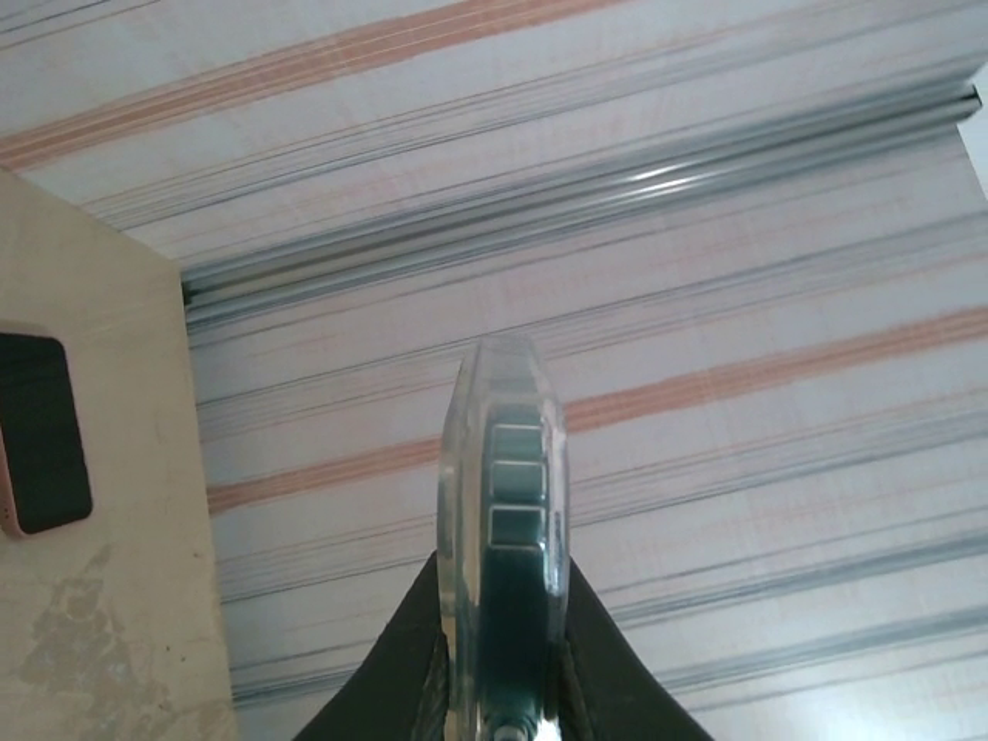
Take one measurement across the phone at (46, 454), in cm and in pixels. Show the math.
True span ≈ 14.8 cm
Edge pixels: (46, 337), (46, 530)
Span in the image = 530 − 337 = 193 px
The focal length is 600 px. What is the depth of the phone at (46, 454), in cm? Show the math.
Depth = focal length × true span / span in the image = 600 × 14.8 / 193 = 46.0 cm
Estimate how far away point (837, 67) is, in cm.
59.9
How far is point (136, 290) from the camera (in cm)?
61.2
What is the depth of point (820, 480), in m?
0.658
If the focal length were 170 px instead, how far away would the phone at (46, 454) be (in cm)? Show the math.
Depth = focal length × true span / span in the image = 170 × 14.8 / 193 = 13.0 cm
